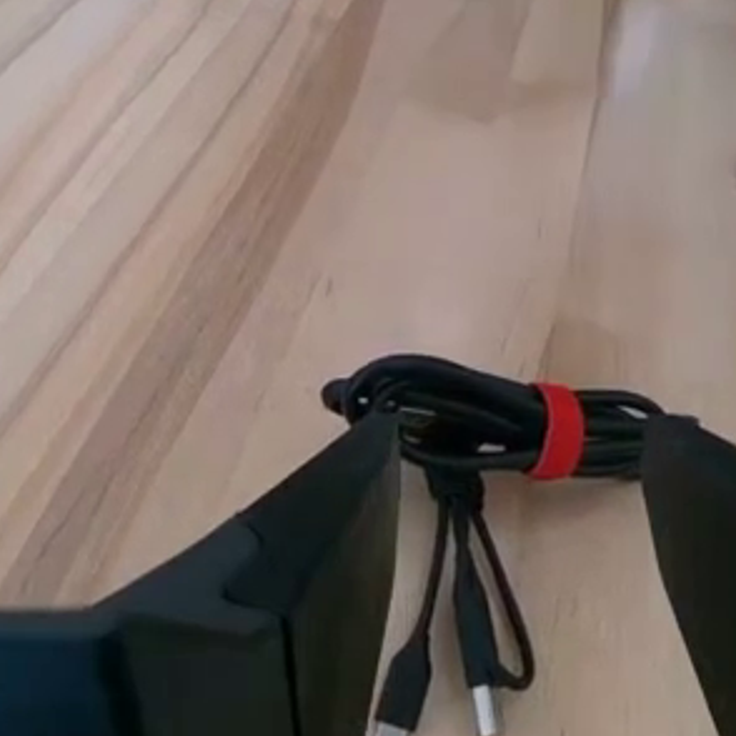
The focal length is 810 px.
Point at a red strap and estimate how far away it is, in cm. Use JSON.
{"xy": [562, 436], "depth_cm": 25.2}
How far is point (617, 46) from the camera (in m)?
0.459
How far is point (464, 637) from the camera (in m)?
0.231
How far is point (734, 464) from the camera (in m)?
0.088
